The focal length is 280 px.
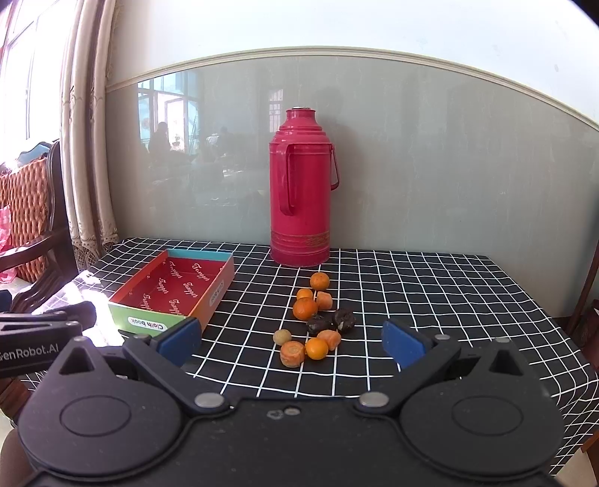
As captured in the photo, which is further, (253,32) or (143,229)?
(143,229)

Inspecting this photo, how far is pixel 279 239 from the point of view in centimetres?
65.5

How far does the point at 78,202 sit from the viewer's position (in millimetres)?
673

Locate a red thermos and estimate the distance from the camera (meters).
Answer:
(301,187), 0.584 meters

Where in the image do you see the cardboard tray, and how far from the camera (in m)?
(175, 290), 0.543 m

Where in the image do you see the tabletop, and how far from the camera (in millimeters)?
(430, 292), 539 millimeters

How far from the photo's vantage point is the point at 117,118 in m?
0.722

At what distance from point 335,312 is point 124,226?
2.660ft

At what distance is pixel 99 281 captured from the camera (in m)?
0.558

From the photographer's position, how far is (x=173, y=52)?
0.626 meters

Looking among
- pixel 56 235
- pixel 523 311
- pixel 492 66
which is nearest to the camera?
pixel 523 311

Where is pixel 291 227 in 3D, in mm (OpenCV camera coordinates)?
(-4, -60, 628)

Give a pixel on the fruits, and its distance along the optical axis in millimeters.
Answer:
[312,321], 424 millimeters

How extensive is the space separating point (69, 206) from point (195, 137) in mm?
481

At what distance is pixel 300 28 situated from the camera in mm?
568

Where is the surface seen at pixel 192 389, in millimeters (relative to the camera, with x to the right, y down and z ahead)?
(-24, 33, 59)

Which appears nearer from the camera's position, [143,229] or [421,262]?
[421,262]

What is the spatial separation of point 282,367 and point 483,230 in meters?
0.707

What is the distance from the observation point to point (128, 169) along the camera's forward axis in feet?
2.566

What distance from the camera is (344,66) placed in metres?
0.595

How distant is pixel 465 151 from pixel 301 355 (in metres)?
0.677
